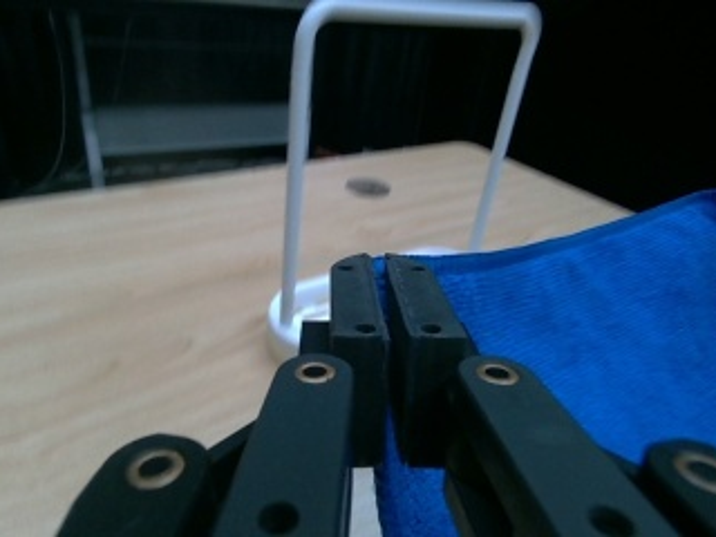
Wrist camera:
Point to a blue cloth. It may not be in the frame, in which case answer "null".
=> (x=627, y=336)
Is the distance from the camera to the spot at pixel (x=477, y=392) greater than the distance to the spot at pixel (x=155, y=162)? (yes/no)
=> no
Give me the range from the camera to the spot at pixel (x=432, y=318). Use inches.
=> 3.3
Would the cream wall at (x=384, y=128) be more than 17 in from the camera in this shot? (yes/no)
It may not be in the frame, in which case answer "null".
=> null
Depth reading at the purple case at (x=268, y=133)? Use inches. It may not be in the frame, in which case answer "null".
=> null
